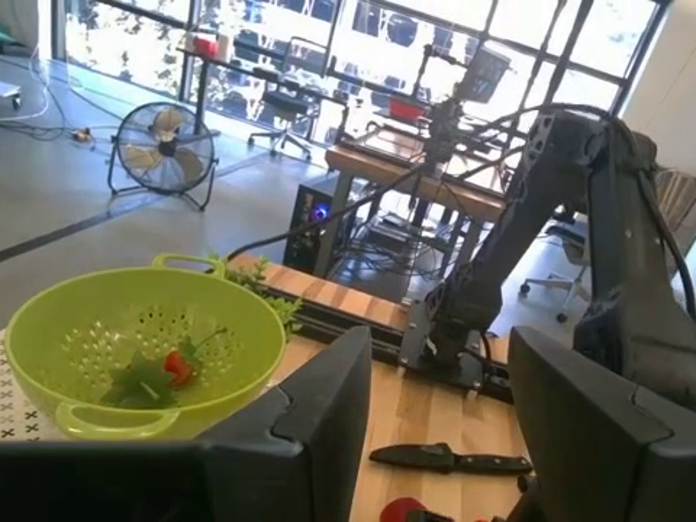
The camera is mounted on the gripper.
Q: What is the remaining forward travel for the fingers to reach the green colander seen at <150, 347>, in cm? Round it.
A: 20
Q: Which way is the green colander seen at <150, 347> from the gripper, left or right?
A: left
